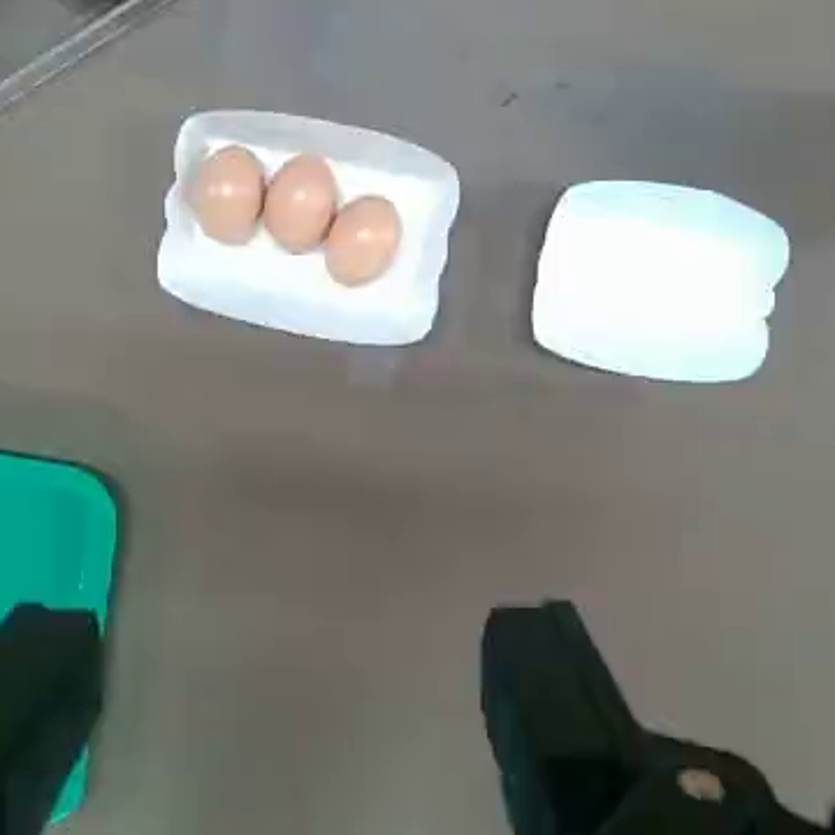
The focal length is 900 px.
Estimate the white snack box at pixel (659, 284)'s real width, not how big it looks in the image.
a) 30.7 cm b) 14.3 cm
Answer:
b
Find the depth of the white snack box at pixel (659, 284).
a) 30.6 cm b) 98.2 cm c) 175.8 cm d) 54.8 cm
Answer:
d
